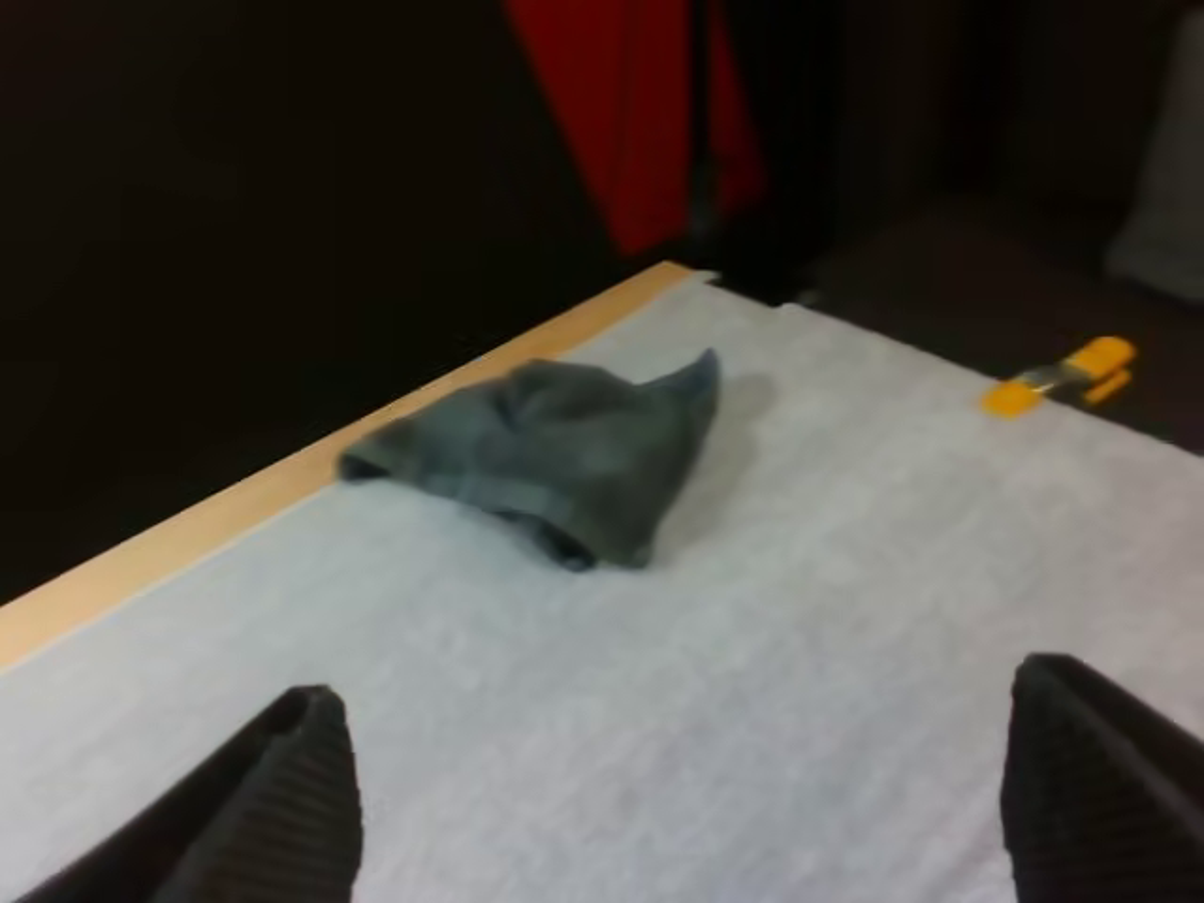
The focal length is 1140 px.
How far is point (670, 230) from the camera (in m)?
1.256
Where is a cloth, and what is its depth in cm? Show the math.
Pixel: (578, 452)
Opposite edges: (343, 477), (694, 458)
Apparent span = √((694 − 343)² + (477 − 458)²) = 352 px
Real span ≈ 20.7 cm
Distance from the camera = focal length × real span / apparent span = 1140 × 20.7 / 352 = 67.0 cm
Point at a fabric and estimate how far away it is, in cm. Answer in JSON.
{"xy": [762, 715], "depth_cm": 52.3}
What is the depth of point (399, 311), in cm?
103.4
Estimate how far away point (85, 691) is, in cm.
55.3
